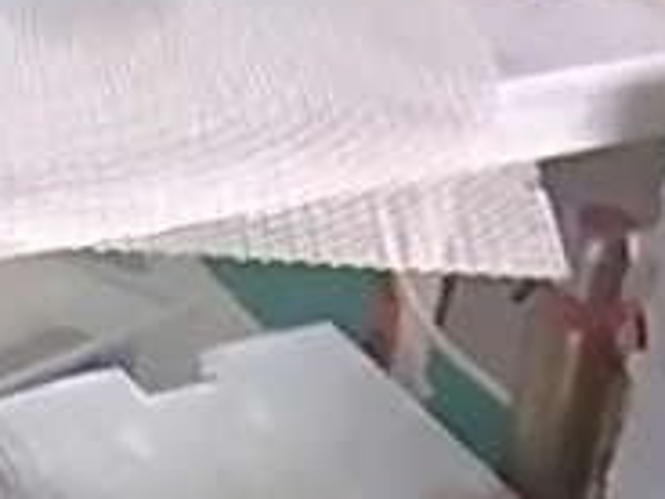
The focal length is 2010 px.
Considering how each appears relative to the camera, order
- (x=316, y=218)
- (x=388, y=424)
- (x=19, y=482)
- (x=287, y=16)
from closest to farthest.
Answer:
(x=316, y=218), (x=287, y=16), (x=19, y=482), (x=388, y=424)

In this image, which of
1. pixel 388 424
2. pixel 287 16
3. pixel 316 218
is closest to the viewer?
pixel 316 218

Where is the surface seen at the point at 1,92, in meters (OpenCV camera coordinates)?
(-0.148, -0.071, 0.897)

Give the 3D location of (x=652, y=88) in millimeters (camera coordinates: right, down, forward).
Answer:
(163, -82, 1064)

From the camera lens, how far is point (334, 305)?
1473 millimetres

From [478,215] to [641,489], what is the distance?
0.228 meters

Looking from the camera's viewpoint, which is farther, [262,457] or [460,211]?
[262,457]

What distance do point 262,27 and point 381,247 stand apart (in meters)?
0.240

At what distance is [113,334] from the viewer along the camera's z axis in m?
1.454

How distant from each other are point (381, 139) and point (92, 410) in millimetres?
431

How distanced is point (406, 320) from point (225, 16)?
0.431 metres

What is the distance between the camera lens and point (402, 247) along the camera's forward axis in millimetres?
868

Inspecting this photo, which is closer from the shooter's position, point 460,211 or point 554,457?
point 460,211

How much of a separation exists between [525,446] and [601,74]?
1.317 feet

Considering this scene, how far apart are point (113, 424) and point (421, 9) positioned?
44.2cm

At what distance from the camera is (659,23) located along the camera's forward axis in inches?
42.98

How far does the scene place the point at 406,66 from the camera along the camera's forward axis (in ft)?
3.346

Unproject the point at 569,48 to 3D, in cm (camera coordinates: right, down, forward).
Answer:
(12.8, -10.9, 112.9)

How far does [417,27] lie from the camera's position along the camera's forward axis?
101.8 cm

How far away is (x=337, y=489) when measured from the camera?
136.5cm

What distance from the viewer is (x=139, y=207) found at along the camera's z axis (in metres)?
0.836

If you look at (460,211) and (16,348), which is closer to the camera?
(460,211)

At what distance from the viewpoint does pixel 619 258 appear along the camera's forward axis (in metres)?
1.282
